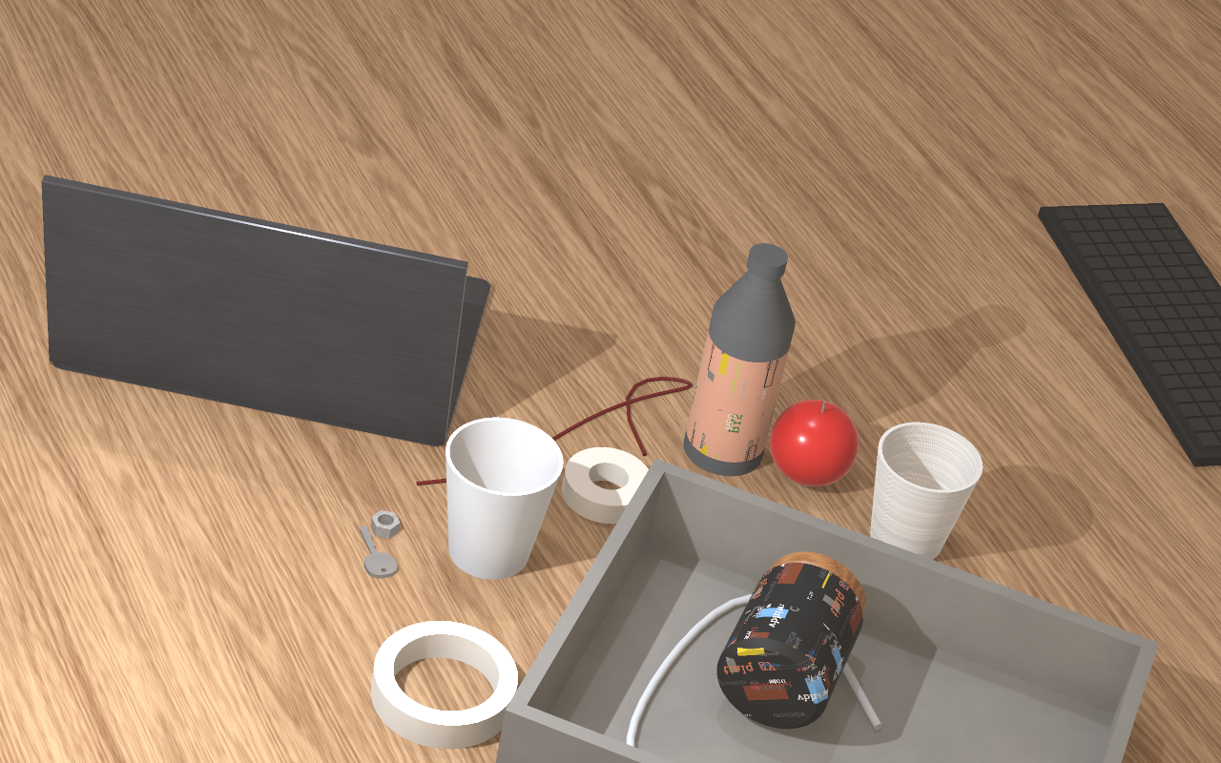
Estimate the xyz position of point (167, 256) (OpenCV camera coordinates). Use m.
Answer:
(-0.335, -0.095, 1.986)

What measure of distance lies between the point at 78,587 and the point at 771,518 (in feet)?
1.70

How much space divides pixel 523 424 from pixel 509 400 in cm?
17.5

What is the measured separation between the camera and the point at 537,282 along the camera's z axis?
90.03 inches

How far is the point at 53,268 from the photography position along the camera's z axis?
6.615 feet

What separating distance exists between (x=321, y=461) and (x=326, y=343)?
99 mm

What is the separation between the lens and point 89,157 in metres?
2.33

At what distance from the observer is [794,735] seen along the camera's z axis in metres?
1.91

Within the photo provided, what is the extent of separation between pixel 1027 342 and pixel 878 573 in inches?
16.71

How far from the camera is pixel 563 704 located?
1.90m

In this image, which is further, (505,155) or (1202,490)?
(505,155)

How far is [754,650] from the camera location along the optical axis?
6.117 feet

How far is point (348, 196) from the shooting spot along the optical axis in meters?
2.34

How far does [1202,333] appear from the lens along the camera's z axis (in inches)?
92.50

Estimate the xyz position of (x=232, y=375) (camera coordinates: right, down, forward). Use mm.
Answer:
(-298, -5, 2073)

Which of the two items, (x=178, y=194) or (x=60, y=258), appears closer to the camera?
(x=60, y=258)

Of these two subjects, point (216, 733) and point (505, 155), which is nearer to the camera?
point (216, 733)
